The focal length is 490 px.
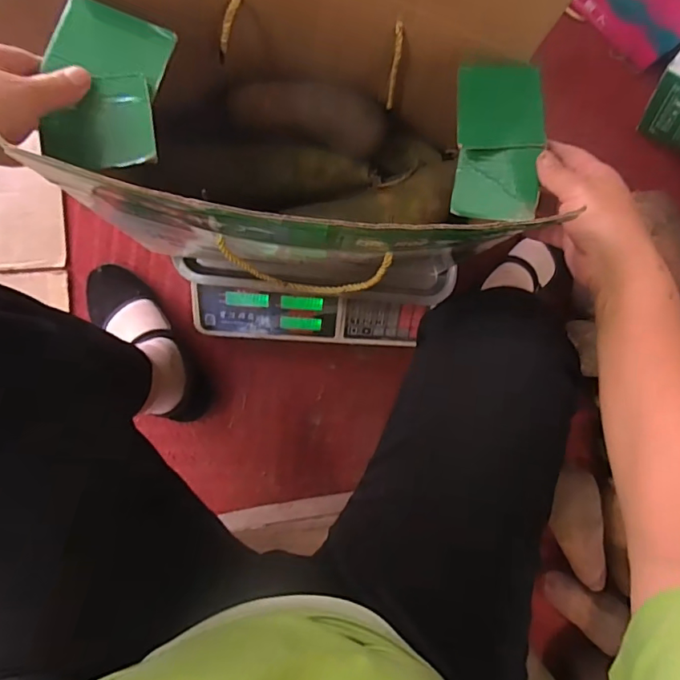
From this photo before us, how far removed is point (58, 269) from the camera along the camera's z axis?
2.350 ft

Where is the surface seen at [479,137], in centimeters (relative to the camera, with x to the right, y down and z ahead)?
(11.5, -16.7, 38.0)

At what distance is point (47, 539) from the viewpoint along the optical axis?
443mm

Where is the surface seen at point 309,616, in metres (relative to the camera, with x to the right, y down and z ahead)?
(-0.018, 0.184, 0.352)

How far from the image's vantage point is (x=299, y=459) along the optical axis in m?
0.733

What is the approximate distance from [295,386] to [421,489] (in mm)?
371

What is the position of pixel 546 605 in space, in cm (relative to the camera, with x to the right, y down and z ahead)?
(29.7, 37.5, 70.7)

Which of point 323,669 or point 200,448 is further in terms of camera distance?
point 200,448

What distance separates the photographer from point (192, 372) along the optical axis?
655mm

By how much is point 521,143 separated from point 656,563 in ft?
0.998

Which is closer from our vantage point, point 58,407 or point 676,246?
point 58,407

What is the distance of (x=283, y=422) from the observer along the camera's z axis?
2.406 feet

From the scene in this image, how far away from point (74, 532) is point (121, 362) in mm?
147

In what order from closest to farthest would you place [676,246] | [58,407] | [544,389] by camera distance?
[544,389] → [58,407] → [676,246]

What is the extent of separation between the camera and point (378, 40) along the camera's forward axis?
1.341 ft

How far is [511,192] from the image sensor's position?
0.374 m

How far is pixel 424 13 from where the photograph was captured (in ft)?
1.201

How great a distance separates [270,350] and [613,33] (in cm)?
74.2

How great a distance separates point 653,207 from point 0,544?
830mm

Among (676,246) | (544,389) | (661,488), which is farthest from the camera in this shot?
(676,246)

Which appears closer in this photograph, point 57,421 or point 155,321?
point 57,421

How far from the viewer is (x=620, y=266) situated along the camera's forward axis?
0.306 m

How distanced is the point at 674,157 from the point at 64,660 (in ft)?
3.283
